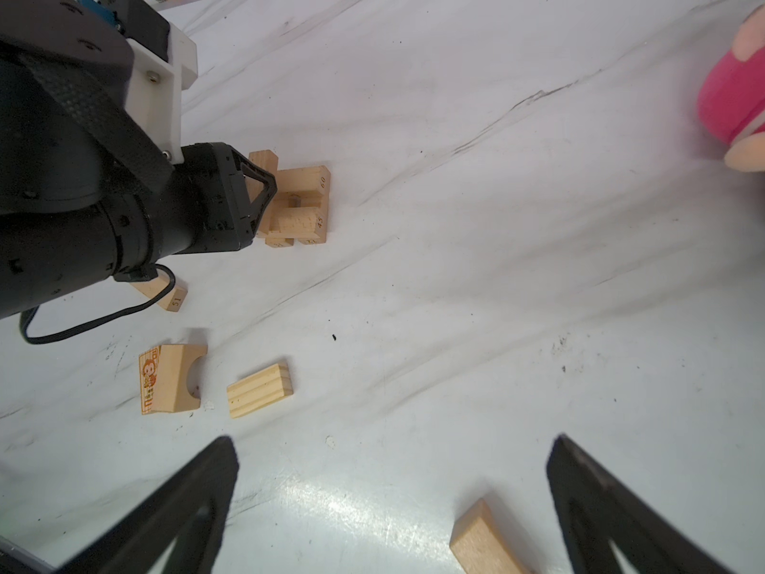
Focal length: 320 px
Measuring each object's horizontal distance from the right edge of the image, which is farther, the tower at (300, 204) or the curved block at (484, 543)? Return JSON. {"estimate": "the tower"}
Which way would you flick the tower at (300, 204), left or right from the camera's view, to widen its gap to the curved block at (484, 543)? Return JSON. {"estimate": "left"}
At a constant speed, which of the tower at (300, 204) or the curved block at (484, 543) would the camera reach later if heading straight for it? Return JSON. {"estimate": "the tower"}
